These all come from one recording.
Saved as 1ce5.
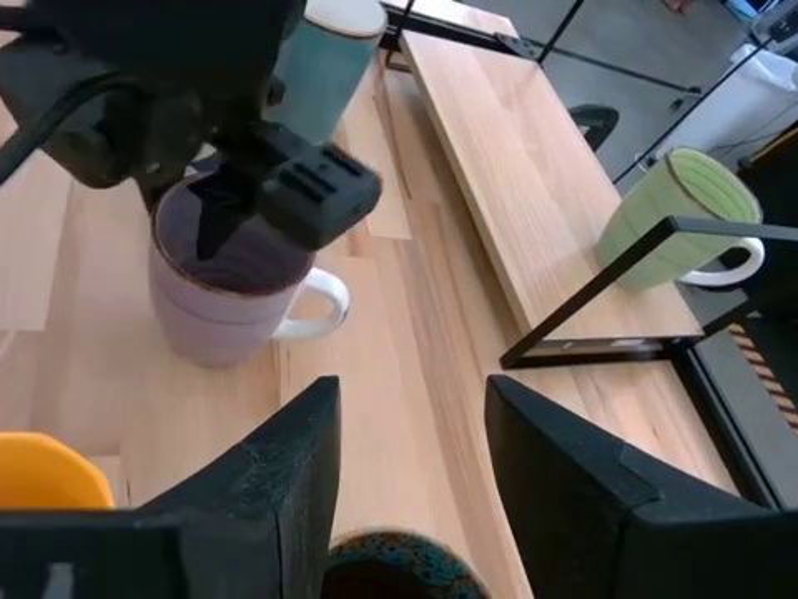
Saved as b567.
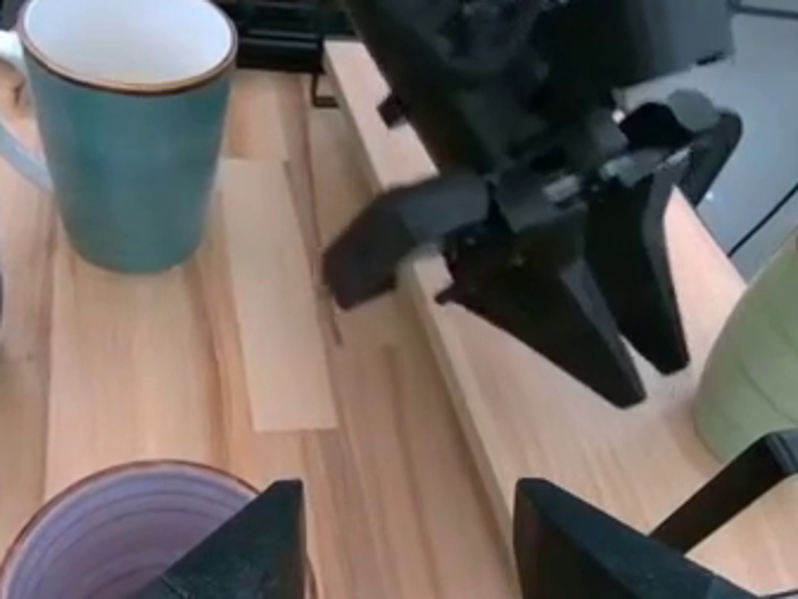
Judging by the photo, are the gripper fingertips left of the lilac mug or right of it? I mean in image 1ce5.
right
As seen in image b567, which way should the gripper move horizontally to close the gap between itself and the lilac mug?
left
